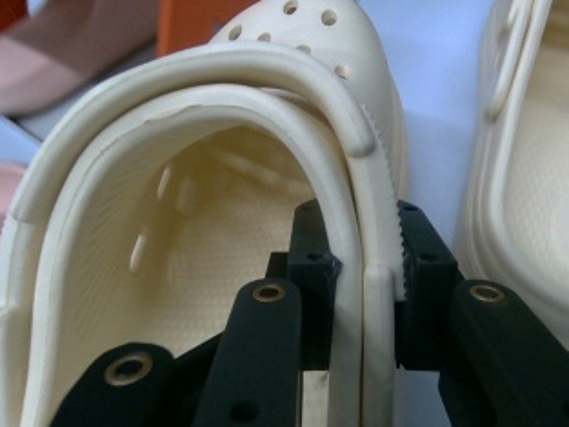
Tell me the distance from the camera to pixel 399,309. Measure in centimetres.

7.9 cm

From pixel 26,278, how far is pixel 399,309? Measure in centimetres.

8.5 cm

Tell me which of pixel 528,329 and pixel 17,262 is more distant from the lens.

Pixel 17,262

depth of pixel 255,291
Measure in centimetres.

7.3 cm

Is the camera more than 41 cm away from pixel 435,39?

No

Now determine: pixel 491,151 or pixel 26,278, which is farther from the camera?

Pixel 491,151

how far between pixel 528,329 and pixel 435,39
Measure in centimetres.

26.4 cm

